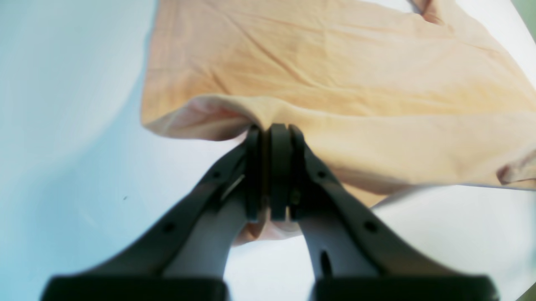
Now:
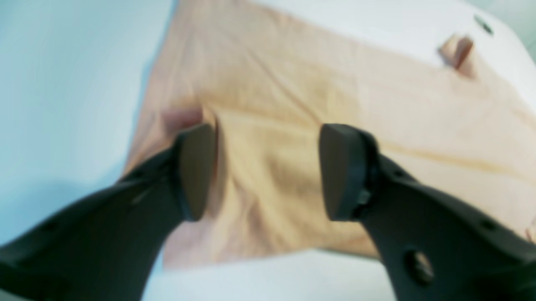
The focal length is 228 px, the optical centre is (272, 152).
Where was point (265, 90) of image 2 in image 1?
[244, 49]
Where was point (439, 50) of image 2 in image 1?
out of view
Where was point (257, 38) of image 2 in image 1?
[235, 3]
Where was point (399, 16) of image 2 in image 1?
out of view
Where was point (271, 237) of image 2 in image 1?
hidden
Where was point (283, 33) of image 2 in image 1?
out of view
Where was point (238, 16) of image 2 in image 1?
out of view
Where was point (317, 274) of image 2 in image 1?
hidden
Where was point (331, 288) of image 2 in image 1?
hidden
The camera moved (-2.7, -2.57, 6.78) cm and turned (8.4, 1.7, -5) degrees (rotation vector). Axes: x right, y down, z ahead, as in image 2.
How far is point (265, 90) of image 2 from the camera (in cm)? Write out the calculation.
Same point in image 1: (244, 49)
Lens distortion: small
Corrected for the turn = (244, 49) rotated by (-8.4, -1.7, 5) degrees = (246, 85)
Disparity in x = 246 - 265 = -19 px
Pixels from centre = 246 - 272 = -26 px
Depth = (focal length * move right - pixels from centre * move ahead) / disparity = (228 * (-2.7) - (-26) * 6.78) / (-19) = (-615.6 - (-176.28)) / (-19) = -439.32 / (-19) = 23.1 cm
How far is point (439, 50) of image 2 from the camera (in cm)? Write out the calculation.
Same point in image 1: out of view, so can't triangulate
Depth ~ 37.3 cm
